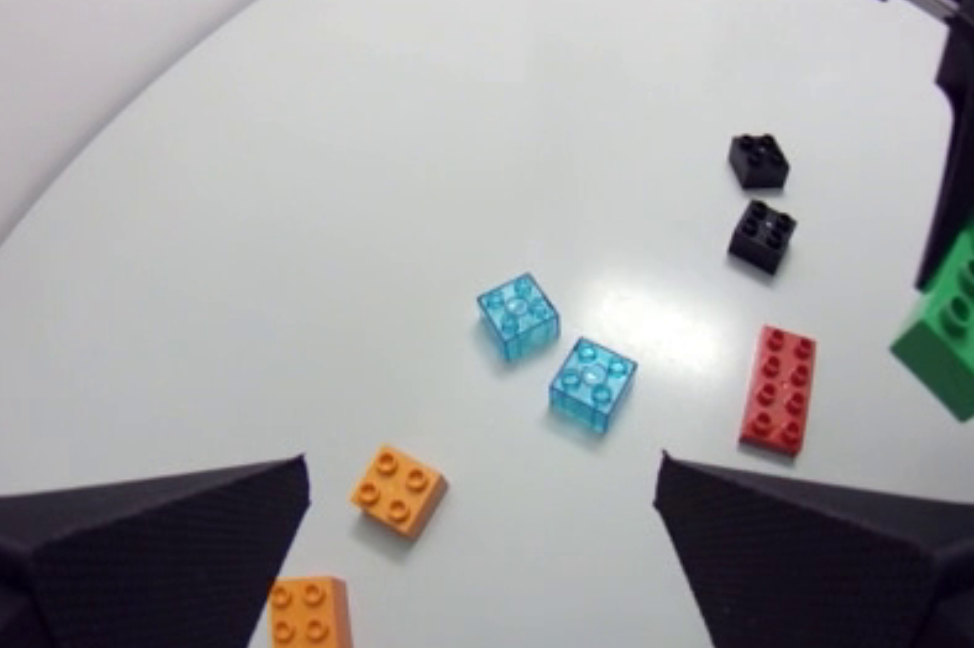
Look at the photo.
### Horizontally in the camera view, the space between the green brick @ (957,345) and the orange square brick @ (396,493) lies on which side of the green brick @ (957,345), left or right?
left

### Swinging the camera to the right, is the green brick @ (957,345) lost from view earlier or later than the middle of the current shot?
later

